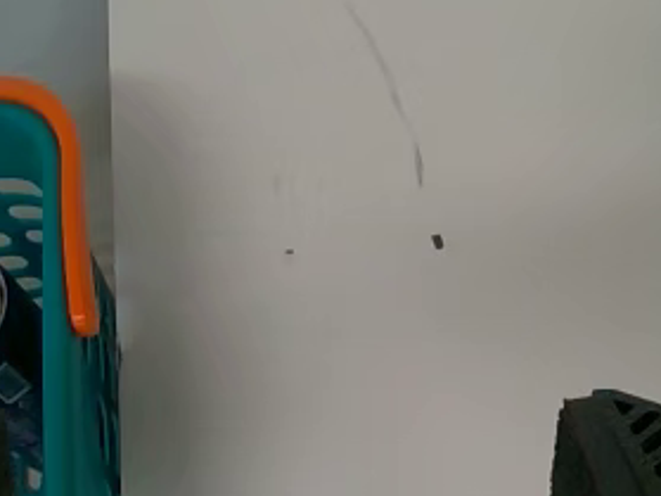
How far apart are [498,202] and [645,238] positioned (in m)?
0.06

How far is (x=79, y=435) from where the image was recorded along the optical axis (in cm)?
27.6

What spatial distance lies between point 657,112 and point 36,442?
30.0 cm

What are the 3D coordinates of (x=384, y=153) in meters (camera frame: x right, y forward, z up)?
(0.022, 0.381, 0.038)

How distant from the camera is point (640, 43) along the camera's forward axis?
392mm

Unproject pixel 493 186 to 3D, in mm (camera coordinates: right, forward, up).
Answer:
(65, 368, 24)

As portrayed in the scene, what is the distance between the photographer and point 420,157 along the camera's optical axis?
14.88 inches

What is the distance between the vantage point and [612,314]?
1.105 feet

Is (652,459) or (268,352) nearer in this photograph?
(652,459)

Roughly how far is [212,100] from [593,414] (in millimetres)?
317

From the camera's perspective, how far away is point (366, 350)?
34.1cm

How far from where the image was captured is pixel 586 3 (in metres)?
0.41

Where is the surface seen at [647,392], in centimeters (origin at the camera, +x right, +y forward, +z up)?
(11.3, 32.2, -5.1)

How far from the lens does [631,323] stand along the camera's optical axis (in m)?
0.33

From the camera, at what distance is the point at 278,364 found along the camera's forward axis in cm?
34.3

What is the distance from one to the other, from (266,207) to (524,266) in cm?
10.5

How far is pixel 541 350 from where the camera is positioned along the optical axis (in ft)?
1.09

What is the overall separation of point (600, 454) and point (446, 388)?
232 mm

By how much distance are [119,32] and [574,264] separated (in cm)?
22.8
